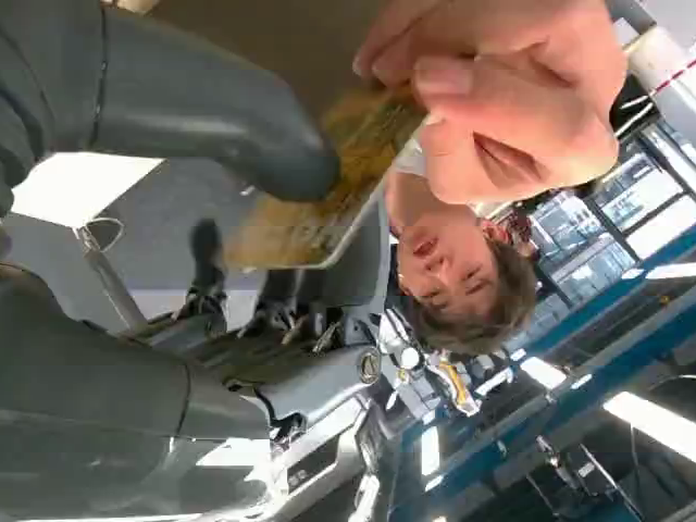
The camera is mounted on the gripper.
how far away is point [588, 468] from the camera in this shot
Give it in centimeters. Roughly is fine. 195 cm
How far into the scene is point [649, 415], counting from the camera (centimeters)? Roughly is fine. 282 cm
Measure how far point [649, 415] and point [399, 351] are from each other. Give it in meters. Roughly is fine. 1.81 m
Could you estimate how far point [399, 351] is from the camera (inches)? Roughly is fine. 82 in
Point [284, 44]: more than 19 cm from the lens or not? yes
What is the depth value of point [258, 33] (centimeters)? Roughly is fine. 39 cm
